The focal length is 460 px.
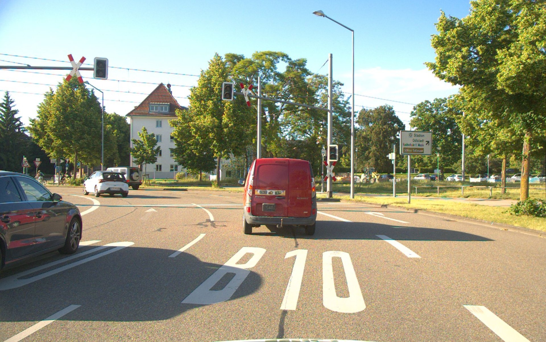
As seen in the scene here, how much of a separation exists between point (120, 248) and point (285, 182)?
3730mm

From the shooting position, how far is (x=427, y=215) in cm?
1711

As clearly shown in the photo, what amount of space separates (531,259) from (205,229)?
725 centimetres

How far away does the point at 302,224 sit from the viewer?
1020 cm

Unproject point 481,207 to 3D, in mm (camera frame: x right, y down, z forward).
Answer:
(8969, 1636, 20221)

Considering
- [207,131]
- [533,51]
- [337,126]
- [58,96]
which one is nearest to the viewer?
[533,51]

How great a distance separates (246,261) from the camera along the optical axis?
25.0ft

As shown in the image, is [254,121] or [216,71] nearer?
[216,71]

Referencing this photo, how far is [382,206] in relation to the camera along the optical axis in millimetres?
21543

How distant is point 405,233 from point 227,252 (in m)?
5.22

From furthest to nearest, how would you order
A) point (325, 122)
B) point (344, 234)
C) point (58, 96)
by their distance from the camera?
1. point (325, 122)
2. point (58, 96)
3. point (344, 234)

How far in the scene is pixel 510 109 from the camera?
57.7 ft

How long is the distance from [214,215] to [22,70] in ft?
40.5

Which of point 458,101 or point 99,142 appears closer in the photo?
point 458,101

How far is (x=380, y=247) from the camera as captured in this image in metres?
9.27

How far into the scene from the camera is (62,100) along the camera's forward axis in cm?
4906

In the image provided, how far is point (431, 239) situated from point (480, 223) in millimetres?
5181

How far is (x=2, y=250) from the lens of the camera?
18.3 ft

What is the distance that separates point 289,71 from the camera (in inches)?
1815

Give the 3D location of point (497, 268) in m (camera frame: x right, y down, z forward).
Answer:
(3.56, 1.54, 7.45)

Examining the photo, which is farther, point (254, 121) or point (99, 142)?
point (99, 142)

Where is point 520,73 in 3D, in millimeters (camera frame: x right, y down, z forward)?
(7808, -2904, 14766)

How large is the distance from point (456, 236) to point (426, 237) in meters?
0.82
